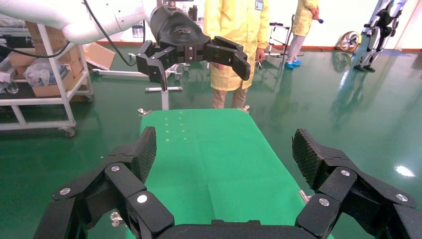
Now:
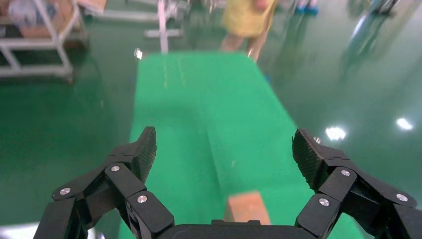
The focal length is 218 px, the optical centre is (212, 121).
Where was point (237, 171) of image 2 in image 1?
hidden
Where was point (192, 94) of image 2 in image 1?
[193, 148]
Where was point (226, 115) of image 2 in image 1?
[225, 169]
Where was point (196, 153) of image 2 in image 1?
[197, 209]
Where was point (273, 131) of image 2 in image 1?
[273, 185]
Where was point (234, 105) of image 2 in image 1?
[233, 159]
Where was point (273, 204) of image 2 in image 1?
out of view
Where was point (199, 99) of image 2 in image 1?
[199, 153]
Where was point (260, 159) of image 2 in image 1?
[262, 214]
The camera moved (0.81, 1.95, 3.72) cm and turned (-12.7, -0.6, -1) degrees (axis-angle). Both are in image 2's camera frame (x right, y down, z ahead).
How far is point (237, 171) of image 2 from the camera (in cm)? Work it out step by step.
Match in image 1: hidden, so can't triangulate
Depth ≈ 66.5 cm
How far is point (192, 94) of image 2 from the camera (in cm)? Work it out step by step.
Match in image 1: (193, 148)
Lens distortion: small
Without the rotation = (193, 148) rotated by (12.7, 0.6, 1) degrees = (195, 99)
Shift in y = 99 − 94 = 5 px, too small to triangulate
Depth ≈ 93.5 cm
